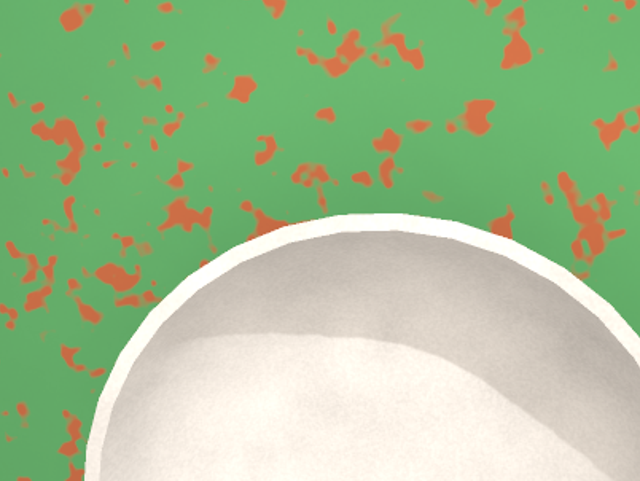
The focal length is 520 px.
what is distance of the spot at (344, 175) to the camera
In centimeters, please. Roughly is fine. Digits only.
12

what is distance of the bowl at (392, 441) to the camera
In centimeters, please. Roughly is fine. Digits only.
12

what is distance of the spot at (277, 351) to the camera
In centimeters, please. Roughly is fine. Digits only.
12

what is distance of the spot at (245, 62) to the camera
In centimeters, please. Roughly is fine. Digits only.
12

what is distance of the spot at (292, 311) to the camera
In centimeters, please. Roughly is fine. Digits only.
12

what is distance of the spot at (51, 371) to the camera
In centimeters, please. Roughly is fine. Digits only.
14

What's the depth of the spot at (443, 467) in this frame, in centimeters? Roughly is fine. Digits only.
12

